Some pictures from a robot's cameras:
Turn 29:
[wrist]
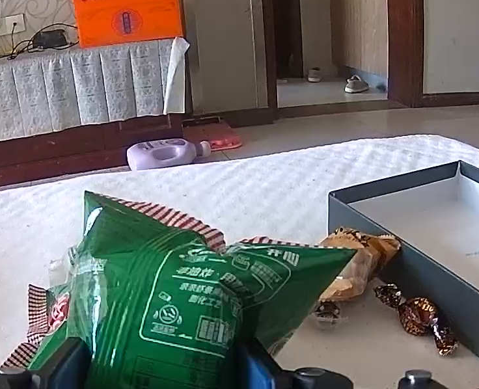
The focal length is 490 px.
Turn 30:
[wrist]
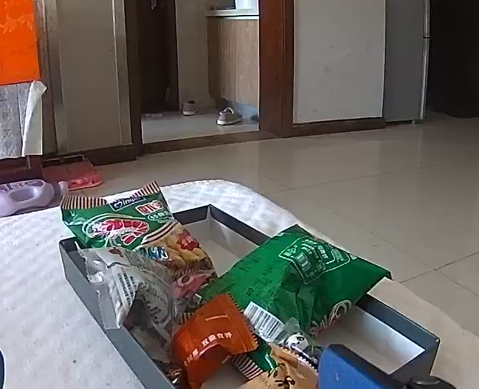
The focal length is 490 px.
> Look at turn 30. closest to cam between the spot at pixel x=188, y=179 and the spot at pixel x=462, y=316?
spot at pixel x=462, y=316
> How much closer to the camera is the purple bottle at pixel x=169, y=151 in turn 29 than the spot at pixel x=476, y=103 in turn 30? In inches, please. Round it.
93
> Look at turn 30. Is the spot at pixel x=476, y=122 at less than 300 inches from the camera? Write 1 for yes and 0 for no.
1
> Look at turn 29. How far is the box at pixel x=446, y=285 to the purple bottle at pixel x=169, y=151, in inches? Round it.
66
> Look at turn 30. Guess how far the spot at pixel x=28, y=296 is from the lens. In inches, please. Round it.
17
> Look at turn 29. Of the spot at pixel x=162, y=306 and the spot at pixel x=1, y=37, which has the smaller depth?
spot at pixel x=162, y=306
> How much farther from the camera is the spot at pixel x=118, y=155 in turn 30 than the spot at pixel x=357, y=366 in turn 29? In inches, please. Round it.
88
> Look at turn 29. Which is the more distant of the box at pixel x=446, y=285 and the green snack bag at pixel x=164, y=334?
box
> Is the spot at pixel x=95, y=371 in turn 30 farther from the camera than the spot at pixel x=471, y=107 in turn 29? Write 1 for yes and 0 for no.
0
